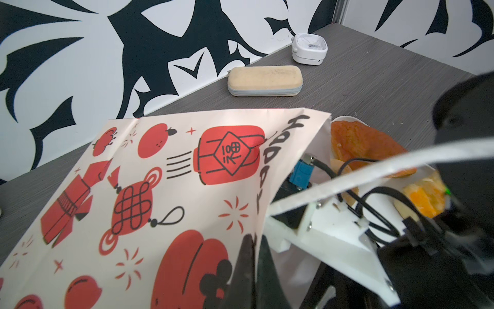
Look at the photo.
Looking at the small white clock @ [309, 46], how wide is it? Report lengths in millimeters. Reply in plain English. The true width of the small white clock @ [309, 46] is 92 mm.
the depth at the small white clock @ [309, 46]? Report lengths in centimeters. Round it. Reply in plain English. From the viewpoint of this photo, the small white clock @ [309, 46] is 47 cm away.
